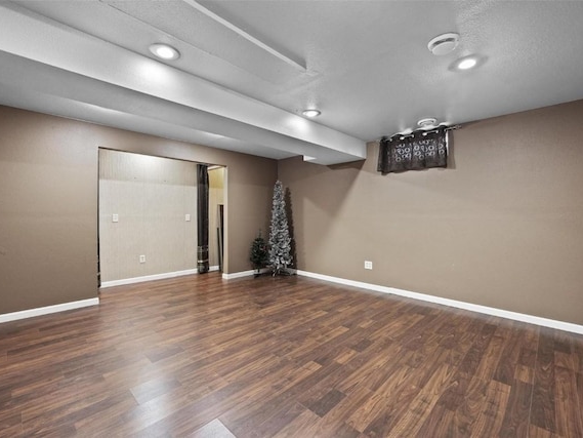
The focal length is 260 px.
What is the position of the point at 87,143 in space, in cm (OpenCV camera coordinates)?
(-289, -107, 361)

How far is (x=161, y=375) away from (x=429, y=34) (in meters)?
3.25

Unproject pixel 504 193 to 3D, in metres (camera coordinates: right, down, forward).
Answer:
(2.69, -0.32, 3.45)

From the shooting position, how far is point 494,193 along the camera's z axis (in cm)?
352

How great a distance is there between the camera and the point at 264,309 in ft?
11.8

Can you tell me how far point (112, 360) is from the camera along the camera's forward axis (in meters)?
2.26

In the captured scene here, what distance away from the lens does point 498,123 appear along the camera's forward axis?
3494 millimetres

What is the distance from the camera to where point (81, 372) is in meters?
2.07

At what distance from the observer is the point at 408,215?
4.26 meters

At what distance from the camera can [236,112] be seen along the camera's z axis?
2.73 meters

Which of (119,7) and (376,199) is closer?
(119,7)

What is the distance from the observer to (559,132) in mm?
3125

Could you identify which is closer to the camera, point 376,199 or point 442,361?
point 442,361

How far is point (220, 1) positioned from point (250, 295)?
3.66 m

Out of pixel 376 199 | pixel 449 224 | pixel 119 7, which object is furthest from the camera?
pixel 376 199

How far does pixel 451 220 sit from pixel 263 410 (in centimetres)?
348

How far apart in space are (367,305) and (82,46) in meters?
4.07

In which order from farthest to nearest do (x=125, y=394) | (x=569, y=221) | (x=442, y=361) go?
(x=569, y=221), (x=442, y=361), (x=125, y=394)

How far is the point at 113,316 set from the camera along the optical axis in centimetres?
323

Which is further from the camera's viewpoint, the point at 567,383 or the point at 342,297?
the point at 342,297

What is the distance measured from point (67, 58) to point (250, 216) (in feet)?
13.6

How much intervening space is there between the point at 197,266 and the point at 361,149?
4215 mm

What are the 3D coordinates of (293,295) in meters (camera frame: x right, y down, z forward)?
(0.02, 1.24, 4.22)
